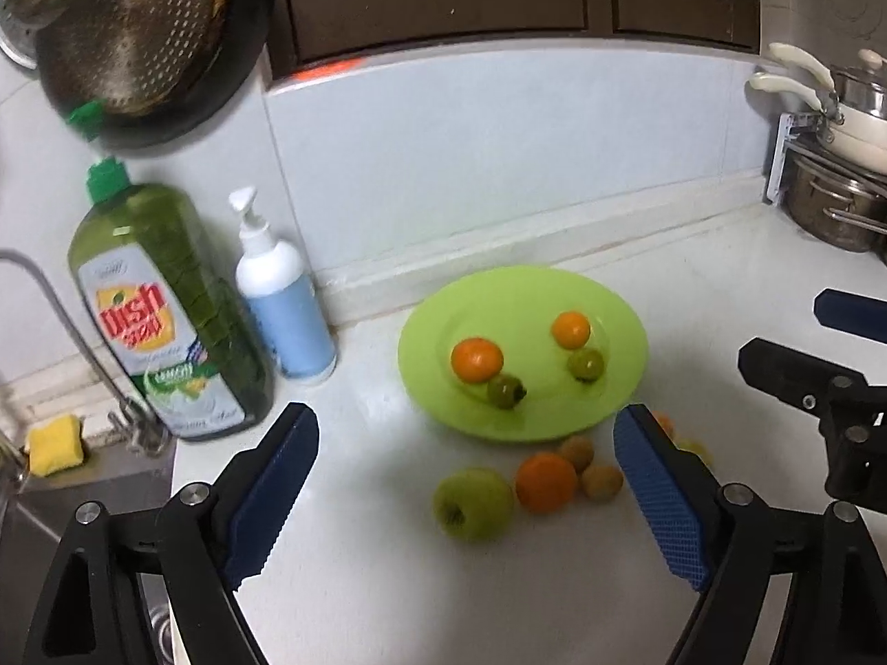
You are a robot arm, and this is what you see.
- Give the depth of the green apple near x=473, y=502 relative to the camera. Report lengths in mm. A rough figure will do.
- 226mm
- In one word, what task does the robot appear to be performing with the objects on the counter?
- Sorting
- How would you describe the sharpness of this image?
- The image is somewhat soft and slightly blurred, although the main objects remain recognisable.
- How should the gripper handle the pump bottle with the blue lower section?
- It should grasp the body of the bottle firmly and keep it upright, without pressing the pump.
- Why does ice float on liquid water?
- Ice floats because it is less dense than liquid water.
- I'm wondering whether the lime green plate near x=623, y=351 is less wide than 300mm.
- yes
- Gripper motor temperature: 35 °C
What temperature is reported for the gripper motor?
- 35 °C
